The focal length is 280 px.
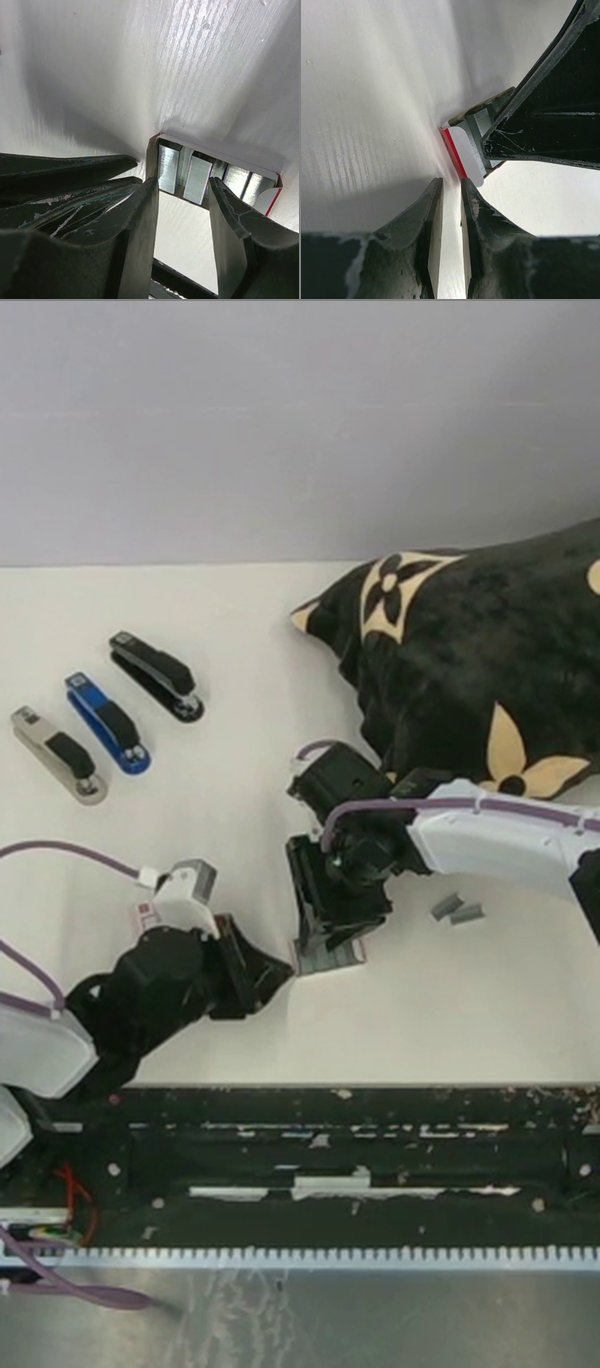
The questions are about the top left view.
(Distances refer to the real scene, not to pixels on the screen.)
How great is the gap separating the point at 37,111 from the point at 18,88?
18mm

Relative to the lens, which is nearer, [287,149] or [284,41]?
[284,41]

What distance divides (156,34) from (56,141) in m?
0.125

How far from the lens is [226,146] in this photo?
0.139m

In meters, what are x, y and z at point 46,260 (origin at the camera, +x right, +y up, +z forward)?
(-0.014, -0.015, 0.039)

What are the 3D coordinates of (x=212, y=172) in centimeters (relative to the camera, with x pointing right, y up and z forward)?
(3.5, -1.2, 14.8)

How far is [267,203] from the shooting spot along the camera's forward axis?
0.140m

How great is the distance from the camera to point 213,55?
0.114 metres

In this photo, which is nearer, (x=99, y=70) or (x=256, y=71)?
(x=256, y=71)

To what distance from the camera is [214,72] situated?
0.118 meters

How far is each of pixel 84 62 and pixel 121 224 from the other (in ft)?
0.329

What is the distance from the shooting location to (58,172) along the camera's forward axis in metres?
0.158

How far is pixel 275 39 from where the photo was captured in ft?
0.321

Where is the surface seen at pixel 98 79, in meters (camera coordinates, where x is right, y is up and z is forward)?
(-0.027, 0.038, 0.155)

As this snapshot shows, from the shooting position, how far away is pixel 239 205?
0.314 ft

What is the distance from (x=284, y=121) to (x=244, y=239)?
71mm

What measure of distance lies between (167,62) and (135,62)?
0.059 ft

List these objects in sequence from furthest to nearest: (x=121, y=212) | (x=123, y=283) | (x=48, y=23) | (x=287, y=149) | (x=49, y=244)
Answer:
(x=48, y=23) > (x=287, y=149) > (x=121, y=212) > (x=123, y=283) > (x=49, y=244)

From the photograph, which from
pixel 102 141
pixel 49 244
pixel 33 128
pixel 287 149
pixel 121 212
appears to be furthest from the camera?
pixel 33 128

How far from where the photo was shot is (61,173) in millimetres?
160

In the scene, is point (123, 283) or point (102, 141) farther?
point (102, 141)

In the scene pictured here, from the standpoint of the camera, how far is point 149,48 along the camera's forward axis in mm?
127

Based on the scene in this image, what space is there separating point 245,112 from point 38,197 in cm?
12.5
